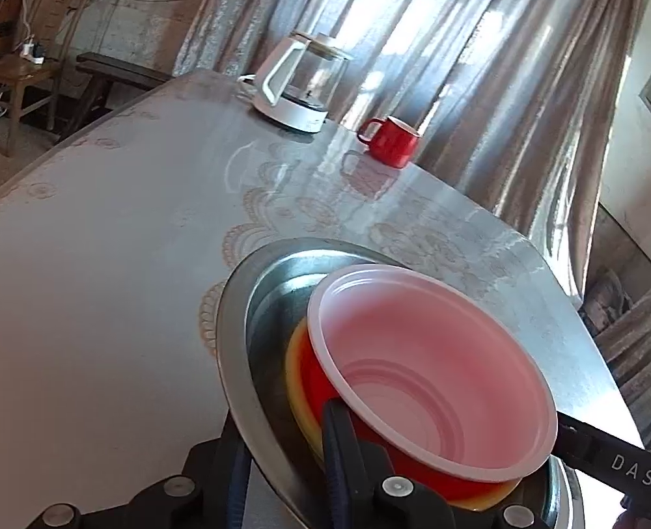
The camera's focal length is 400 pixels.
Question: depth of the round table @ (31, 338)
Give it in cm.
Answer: 18 cm

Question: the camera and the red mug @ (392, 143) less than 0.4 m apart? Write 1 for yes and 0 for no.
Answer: 0

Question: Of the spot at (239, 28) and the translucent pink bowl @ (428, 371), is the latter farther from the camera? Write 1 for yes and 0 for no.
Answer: 0

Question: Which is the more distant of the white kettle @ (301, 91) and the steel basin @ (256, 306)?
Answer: The white kettle

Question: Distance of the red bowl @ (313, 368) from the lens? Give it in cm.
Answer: 12 cm

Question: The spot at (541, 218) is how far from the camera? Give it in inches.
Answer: 71 in

